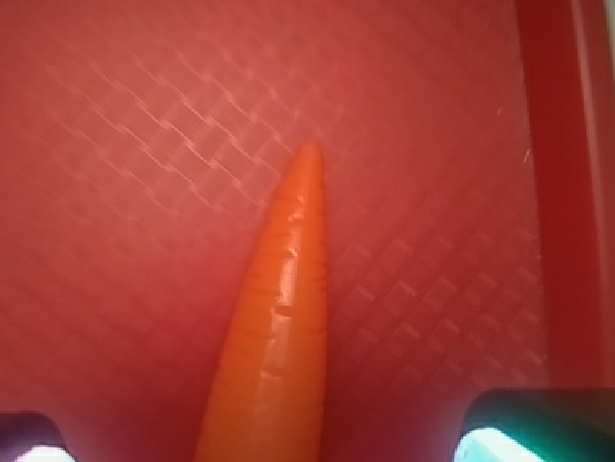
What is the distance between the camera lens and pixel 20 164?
0.132 m

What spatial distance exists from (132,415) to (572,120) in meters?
0.148

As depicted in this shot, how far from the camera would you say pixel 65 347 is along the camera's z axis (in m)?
0.132

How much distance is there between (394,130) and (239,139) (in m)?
0.044

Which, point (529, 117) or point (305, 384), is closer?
point (305, 384)

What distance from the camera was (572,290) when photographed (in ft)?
0.493

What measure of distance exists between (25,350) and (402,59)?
0.135 metres

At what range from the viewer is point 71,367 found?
0.433 ft

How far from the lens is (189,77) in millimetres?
140

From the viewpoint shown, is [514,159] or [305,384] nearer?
[305,384]

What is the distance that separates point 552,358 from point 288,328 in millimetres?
85

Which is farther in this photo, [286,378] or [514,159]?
[514,159]

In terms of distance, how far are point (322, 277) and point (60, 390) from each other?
7.9 cm

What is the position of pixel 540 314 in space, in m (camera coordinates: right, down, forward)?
(0.069, 0.025, 0.155)

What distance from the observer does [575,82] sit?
0.147 m

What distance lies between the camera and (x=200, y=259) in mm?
139

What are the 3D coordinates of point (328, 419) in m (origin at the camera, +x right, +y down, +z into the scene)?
(0.006, 0.053, 0.142)

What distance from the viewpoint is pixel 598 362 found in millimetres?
146

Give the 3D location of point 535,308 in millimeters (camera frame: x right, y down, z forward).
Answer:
(68, 23, 154)

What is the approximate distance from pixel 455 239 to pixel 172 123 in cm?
8.7

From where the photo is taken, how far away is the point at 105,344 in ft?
0.439
